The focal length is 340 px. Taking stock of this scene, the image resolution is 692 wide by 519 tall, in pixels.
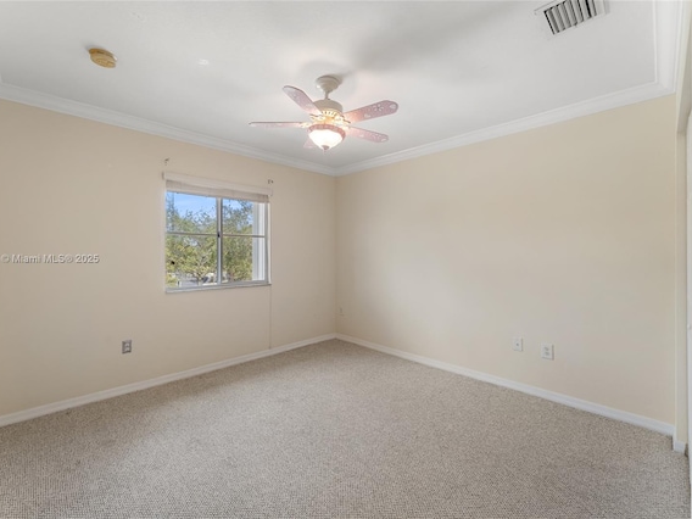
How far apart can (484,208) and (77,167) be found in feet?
11.8

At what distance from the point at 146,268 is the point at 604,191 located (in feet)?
12.8

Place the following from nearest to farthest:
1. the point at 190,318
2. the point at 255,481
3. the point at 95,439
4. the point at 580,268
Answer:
the point at 255,481, the point at 95,439, the point at 580,268, the point at 190,318

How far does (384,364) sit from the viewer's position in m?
3.82

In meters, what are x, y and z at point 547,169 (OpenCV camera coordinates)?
(1.72, -0.77, 3.01)

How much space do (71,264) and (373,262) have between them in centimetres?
309

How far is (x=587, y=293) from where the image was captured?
9.26ft

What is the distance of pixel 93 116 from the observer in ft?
9.02

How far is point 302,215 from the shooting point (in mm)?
4445

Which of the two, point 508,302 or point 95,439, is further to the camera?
point 508,302

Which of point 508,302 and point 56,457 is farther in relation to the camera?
point 508,302

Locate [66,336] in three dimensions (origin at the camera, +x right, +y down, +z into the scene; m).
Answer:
(-2.25, 0.62, 2.65)

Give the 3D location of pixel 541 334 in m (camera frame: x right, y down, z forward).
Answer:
(1.70, 0.65, 3.06)

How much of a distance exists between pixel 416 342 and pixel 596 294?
5.92ft

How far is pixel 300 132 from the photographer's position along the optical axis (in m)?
3.34

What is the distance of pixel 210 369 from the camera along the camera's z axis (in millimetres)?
3531

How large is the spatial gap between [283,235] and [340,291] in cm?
119

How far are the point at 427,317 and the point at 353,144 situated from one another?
2.07 metres

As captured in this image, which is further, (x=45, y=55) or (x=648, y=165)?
(x=648, y=165)

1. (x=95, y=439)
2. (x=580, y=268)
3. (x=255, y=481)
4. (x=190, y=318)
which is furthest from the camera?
(x=190, y=318)

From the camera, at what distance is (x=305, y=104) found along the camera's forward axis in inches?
80.5

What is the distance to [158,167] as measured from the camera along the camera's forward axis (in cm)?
317

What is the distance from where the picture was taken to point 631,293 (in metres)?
2.63
